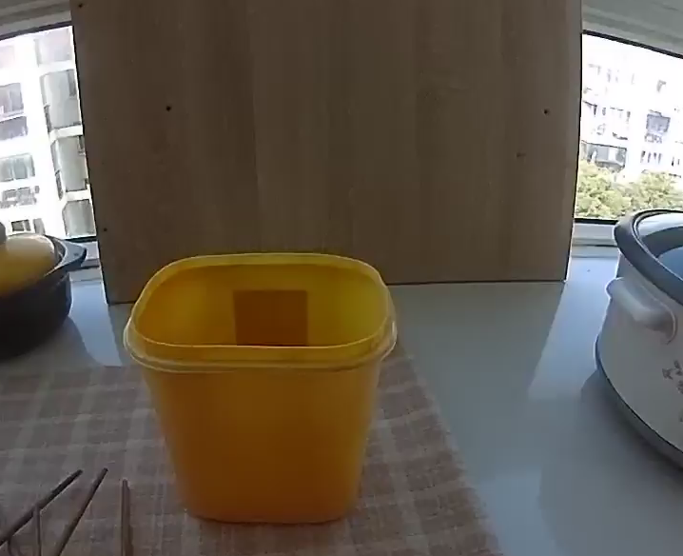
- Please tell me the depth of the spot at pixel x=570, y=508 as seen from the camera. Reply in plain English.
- In this image, the depth of the spot at pixel x=570, y=508 is roughly 37.4 centimeters.
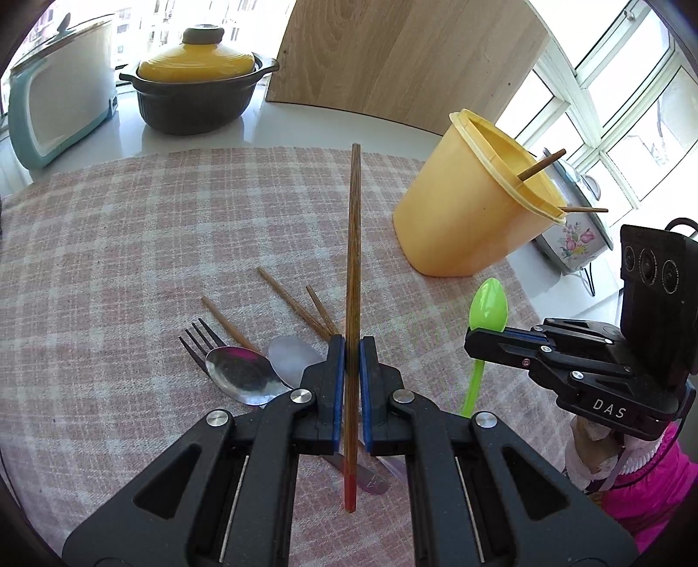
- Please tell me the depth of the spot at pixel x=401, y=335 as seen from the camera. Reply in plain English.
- In this image, the depth of the spot at pixel x=401, y=335 is roughly 22.5 centimeters.
